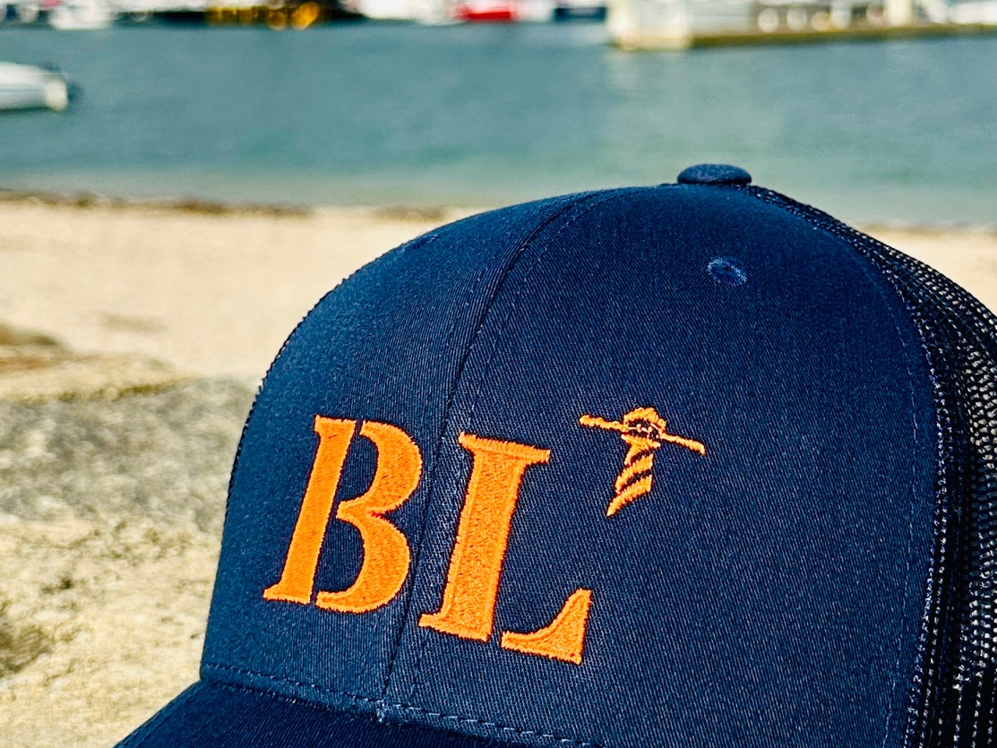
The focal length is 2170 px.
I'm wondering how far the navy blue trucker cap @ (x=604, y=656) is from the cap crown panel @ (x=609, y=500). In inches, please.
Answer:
approx. 1.1 inches
